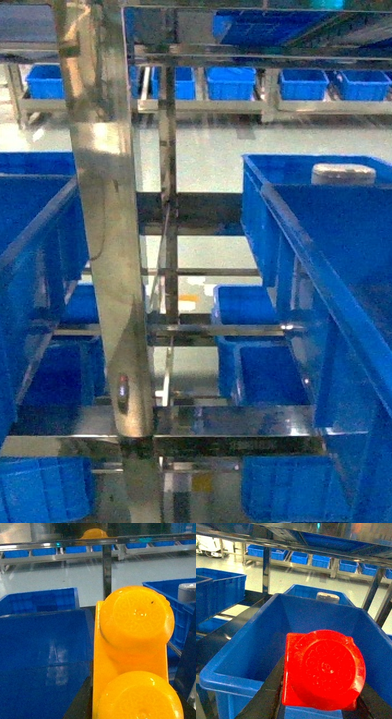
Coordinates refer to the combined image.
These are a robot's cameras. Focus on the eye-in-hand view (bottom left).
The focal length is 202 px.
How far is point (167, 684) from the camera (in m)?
0.066
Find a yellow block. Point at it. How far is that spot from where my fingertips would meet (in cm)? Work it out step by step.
Where the fingertips would meet: pixel (123, 685), depth ≈ 10.0 cm
Yellow block: pixel (134, 680), depth ≈ 6.7 cm
Forward = object depth - fingertip depth = 6.7 - 10.0 = -3.3 cm
Right of the fingertips ≈ 0.1 cm
Down from the fingertips ≈ -0.9 cm
Distance = √(forward² + right² + down²) = √((-3.3)² + 0.1² + (-0.9)²) = 3.4 cm
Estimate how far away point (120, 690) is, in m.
0.066
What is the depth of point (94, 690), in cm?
7.5
